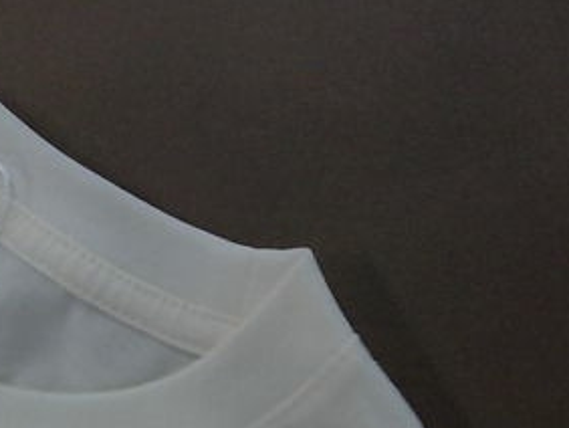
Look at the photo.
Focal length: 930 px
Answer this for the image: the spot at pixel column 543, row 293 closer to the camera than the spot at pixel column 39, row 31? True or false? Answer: true
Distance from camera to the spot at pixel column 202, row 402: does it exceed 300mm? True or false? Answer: false
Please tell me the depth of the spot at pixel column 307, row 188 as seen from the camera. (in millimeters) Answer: approx. 229mm
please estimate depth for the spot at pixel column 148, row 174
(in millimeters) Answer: approx. 237mm
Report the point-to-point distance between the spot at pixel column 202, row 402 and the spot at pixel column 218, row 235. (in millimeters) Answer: approx. 41mm
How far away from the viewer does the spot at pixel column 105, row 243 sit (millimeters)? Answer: approx. 233mm
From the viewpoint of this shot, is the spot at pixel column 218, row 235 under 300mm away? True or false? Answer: true
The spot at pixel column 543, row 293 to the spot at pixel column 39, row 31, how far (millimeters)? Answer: approx. 146mm
